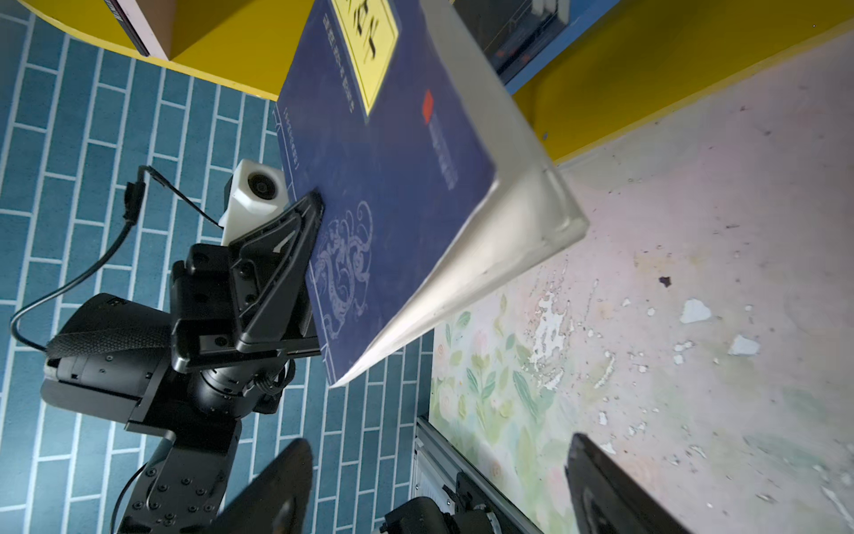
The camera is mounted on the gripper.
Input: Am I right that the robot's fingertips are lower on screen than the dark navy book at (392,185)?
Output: Yes.
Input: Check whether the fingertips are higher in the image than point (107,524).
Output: Yes.
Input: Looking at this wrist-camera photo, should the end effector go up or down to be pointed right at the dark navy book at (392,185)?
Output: Up.
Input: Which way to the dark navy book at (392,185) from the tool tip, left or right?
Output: Left.
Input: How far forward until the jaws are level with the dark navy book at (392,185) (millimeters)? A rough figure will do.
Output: Approx. 42 mm.
